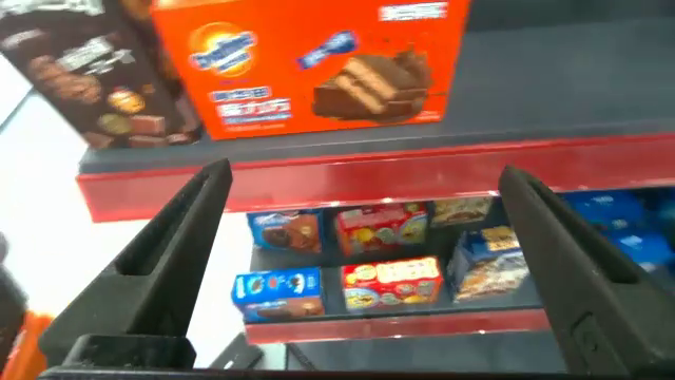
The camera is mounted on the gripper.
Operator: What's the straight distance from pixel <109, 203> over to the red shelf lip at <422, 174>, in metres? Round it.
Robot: Straight-line distance, pixel <109, 203> to the red shelf lip at <422, 174>: 0.21 metres.
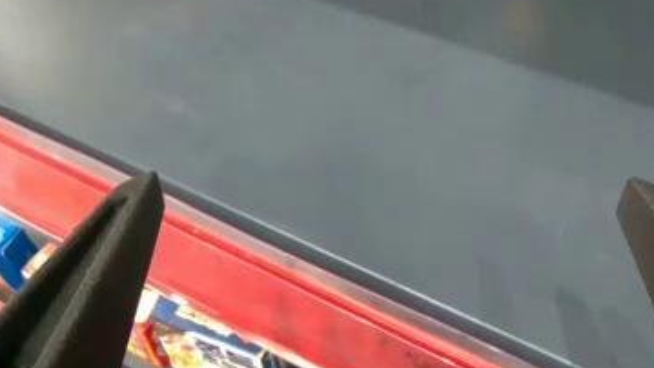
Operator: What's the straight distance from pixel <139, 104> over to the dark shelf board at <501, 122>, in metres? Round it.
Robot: Straight-line distance, pixel <139, 104> to the dark shelf board at <501, 122>: 0.17 metres.
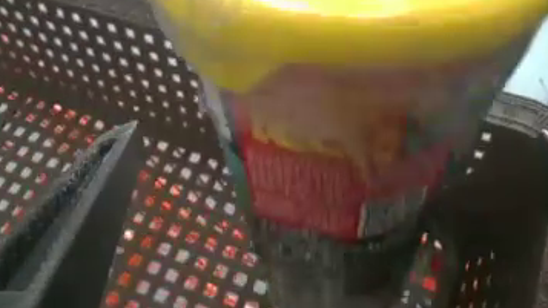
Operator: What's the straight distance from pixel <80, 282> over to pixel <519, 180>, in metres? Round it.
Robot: Straight-line distance, pixel <80, 282> to pixel <519, 180>: 0.18 metres.
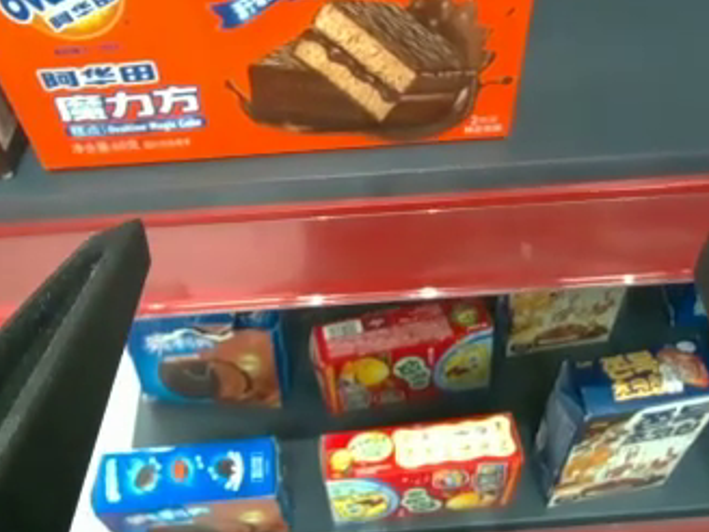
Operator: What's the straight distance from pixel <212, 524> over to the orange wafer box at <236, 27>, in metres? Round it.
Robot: Straight-line distance, pixel <212, 524> to the orange wafer box at <236, 27>: 0.38 metres.
